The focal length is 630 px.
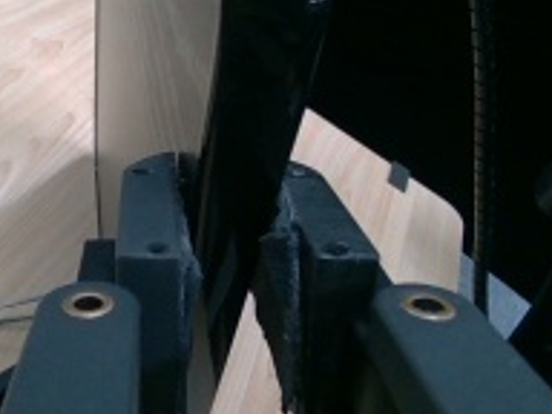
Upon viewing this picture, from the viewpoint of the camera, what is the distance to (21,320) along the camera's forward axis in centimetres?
32.7

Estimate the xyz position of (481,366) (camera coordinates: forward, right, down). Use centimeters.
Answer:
(6.9, 2.1, 1.6)

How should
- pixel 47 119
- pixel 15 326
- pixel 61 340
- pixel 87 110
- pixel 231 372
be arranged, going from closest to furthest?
pixel 61 340
pixel 15 326
pixel 231 372
pixel 47 119
pixel 87 110

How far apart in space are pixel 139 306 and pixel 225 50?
33 mm

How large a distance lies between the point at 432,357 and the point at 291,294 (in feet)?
0.06

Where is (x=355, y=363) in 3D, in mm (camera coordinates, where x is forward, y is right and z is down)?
(83, 10, 20)

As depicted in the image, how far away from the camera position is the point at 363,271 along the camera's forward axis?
79 mm

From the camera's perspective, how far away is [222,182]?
0.273ft

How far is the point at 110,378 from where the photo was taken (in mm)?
60

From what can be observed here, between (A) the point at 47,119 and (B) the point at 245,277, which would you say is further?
(A) the point at 47,119

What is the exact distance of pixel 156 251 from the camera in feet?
0.26

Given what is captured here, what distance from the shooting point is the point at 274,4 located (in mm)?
71

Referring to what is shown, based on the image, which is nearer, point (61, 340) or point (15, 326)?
point (61, 340)

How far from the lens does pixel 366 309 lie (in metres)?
0.08

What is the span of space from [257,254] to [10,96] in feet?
1.36

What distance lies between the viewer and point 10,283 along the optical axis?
0.34m

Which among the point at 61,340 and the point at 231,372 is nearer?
the point at 61,340

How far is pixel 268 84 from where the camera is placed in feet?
0.25

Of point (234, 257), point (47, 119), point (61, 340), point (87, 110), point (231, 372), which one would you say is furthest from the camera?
point (87, 110)

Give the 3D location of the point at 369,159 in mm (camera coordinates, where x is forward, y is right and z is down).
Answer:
(665, 91, -49)

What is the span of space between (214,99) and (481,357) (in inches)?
1.64
